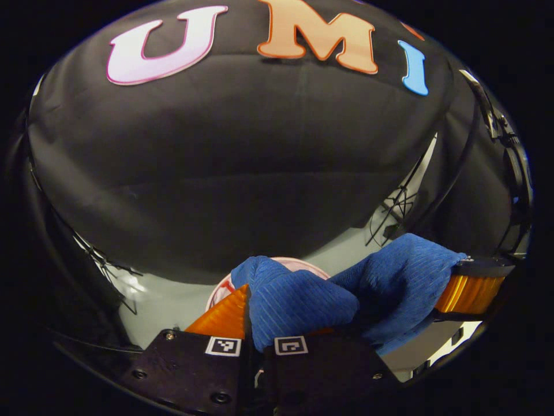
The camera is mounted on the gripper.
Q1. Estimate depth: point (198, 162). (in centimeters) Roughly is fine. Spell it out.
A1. Forty-one centimetres

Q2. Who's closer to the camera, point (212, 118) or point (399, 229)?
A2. Point (212, 118)

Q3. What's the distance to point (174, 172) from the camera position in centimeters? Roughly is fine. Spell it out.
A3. Forty-one centimetres

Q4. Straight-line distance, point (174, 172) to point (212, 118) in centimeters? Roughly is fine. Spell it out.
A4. Eighteen centimetres

